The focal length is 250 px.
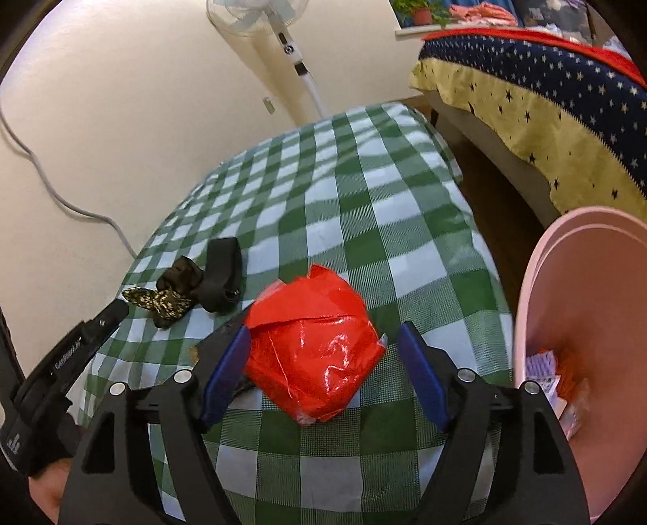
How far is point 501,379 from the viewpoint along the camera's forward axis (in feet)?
0.273

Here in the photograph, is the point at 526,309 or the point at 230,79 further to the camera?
the point at 230,79

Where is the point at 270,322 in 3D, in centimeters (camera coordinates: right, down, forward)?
(-2.7, 2.9, 12.3)

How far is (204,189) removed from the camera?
0.433 meters

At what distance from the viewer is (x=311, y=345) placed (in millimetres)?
113

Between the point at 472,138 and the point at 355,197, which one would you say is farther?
the point at 472,138

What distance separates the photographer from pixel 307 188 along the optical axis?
0.256m

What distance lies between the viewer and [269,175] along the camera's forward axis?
13.83 inches

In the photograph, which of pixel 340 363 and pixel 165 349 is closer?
pixel 340 363

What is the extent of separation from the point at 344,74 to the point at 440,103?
2.212 feet

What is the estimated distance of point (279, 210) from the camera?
25.2cm

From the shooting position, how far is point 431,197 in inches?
6.65

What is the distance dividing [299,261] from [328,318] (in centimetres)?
8.3

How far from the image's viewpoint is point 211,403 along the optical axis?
0.213 ft

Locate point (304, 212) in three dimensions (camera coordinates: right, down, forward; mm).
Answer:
(-17, -49, 224)

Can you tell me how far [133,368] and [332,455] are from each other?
0.746 feet

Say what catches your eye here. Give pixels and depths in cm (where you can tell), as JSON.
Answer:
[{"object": "green checked tablecloth", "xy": [364, 202], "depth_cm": 20.1}, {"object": "pink bin", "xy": [586, 323]}, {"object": "star-patterned cover", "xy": [546, 89]}, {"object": "crumpled red plastic bag", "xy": [313, 347], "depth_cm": 11.2}]

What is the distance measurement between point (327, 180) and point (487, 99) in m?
0.463
